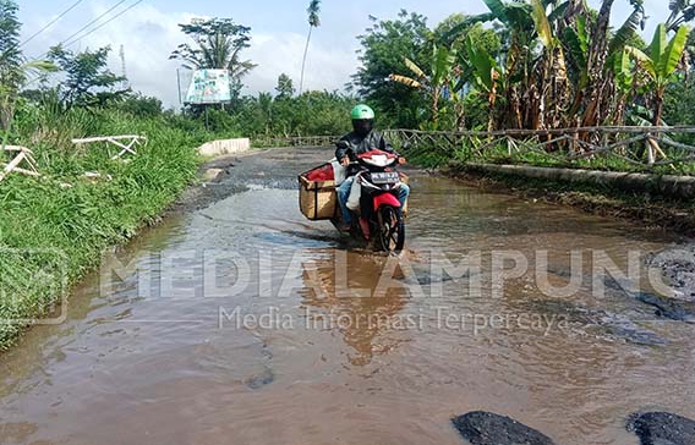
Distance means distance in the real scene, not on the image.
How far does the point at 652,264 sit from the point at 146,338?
195 inches

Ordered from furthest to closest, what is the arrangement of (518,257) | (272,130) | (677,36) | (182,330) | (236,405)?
(272,130), (677,36), (518,257), (182,330), (236,405)

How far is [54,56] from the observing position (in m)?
25.3

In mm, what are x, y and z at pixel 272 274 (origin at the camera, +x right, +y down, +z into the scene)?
(-781, 540, 6600)

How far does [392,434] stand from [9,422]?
2.06m

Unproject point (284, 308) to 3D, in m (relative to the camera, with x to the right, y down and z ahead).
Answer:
(-0.53, 0.73, 5.37)

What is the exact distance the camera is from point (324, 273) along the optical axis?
261 inches

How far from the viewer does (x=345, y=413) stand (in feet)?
11.1

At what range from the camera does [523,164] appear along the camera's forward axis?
48.7ft

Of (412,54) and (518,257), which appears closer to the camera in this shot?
(518,257)

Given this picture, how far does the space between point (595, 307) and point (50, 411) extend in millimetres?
4017

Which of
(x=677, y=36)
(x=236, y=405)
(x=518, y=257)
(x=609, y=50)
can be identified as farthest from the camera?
(x=609, y=50)

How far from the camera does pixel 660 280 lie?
5.85 m

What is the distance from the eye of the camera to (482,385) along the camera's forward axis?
3.70m

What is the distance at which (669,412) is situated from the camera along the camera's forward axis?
3.28 meters

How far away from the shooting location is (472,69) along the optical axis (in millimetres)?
20177

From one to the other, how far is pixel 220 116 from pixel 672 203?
4473 cm

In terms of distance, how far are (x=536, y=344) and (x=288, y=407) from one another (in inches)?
73.5

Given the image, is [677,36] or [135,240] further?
[677,36]

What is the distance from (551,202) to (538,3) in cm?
554

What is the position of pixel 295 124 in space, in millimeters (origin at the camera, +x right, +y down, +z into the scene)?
(-4370, -8259, 53679)

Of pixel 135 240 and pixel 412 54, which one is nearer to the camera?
pixel 135 240

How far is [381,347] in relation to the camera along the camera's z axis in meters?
4.40
